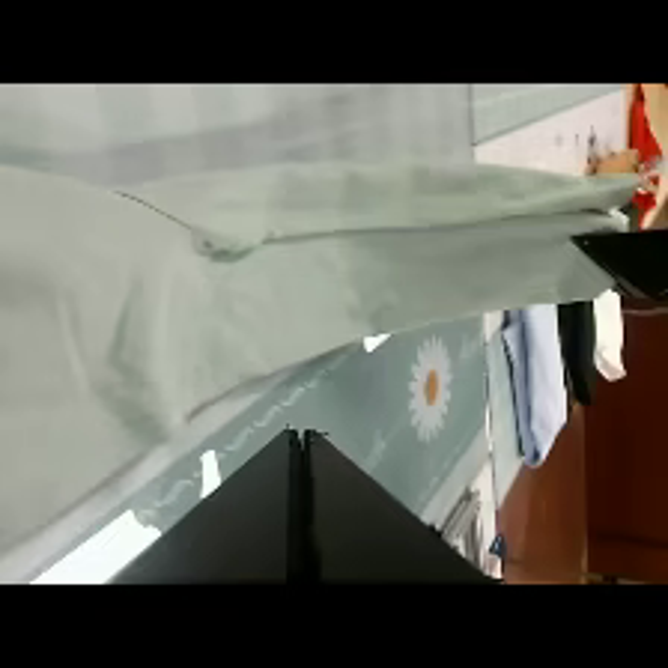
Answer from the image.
- Depth difference? point [502, 439] vs. point [25, 424]. Use a full sentence.
- How much farther point [502, 439] is than point [25, 424] from the camera: 0.649 metres.
- Which is the more faraway one, point [37, 266] or point [249, 314]? Use a full sentence.
- Of point [37, 266] and point [249, 314], the more remote from the camera is point [249, 314].
- How far off is point [67, 311] from whoever took this picture? Use a full sentence.
- Along the camera's viewing axis, point [67, 311] is 0.360 metres out.
- Please verify whether the lens is less than 0.8 metres from point [150, 439]. Answer yes or no.
- Yes.
- What distance separates point [84, 511] from the camera? Use a full sentence.
- In this image, the depth of point [84, 511] is roughly 0.378 metres.
